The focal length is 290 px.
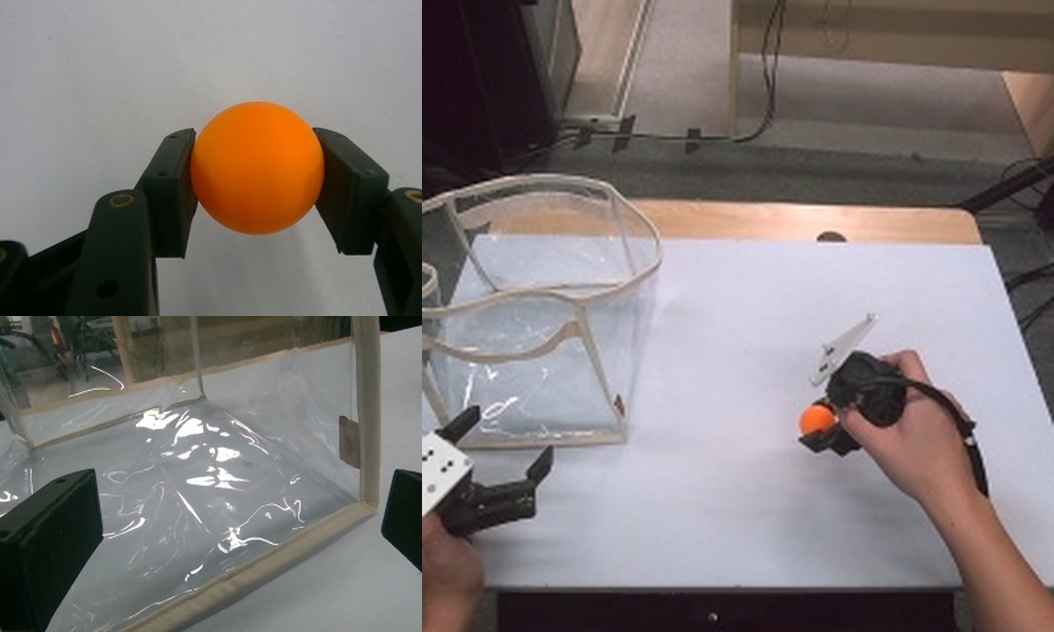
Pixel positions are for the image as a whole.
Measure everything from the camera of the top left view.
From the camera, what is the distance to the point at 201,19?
6.75 inches

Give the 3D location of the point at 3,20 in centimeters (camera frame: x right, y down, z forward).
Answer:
(-13.3, -8.9, 19.4)

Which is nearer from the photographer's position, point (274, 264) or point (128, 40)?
point (274, 264)

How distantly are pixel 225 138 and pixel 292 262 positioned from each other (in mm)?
94

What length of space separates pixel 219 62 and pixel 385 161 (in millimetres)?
107

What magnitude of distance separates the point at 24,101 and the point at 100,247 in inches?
6.44

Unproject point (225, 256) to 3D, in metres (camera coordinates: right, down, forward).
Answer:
(0.009, 0.053, 0.154)

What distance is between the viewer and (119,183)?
0.554ft

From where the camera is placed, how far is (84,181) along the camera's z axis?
173 millimetres

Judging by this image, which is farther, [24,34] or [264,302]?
[24,34]

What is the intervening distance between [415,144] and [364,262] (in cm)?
6.8

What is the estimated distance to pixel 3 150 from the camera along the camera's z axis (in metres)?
0.184

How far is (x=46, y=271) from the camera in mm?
68

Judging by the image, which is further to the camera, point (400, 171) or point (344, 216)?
point (400, 171)

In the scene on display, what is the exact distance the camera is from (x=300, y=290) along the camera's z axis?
0.146m

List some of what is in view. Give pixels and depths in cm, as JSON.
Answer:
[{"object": "white table sheet", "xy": [84, 79], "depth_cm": 18.0}, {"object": "orange ball", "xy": [256, 166], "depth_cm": 8.3}]

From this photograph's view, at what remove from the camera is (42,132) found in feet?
0.593

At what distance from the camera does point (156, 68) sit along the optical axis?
0.173 m
